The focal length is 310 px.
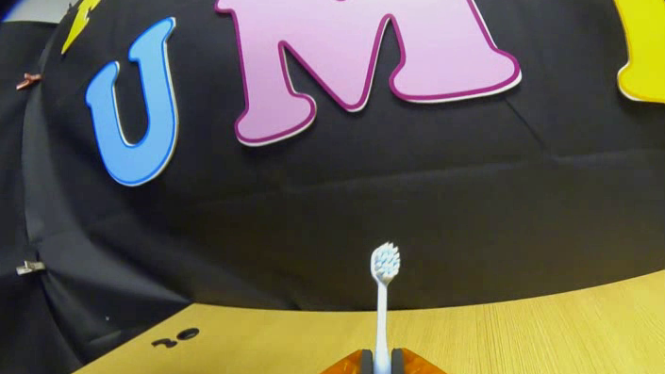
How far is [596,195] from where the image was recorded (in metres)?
0.261

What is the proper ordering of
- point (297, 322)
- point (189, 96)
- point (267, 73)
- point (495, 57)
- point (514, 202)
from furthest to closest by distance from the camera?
point (297, 322)
point (189, 96)
point (267, 73)
point (514, 202)
point (495, 57)

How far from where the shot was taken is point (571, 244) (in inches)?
11.34

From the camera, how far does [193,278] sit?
0.572 meters

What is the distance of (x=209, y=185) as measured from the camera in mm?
454

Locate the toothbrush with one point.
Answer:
(382, 307)

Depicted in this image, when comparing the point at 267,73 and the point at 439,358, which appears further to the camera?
the point at 267,73

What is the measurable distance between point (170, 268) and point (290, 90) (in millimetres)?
506

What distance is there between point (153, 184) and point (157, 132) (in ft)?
0.371

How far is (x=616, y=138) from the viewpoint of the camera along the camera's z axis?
9.25 inches

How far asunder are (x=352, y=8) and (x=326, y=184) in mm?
258

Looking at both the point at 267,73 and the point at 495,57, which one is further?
the point at 267,73

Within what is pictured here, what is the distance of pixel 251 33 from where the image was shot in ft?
1.187

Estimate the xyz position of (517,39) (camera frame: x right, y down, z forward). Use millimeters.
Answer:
(196, -198, 258)

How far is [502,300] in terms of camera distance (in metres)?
0.350

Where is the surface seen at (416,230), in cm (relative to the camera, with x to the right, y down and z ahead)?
(10.3, 6.0, 36.2)

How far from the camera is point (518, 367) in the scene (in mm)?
219

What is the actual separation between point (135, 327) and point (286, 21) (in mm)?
855
